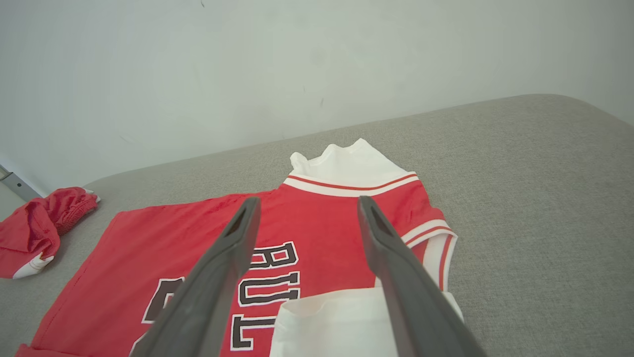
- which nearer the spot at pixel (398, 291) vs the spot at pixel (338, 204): The spot at pixel (398, 291)
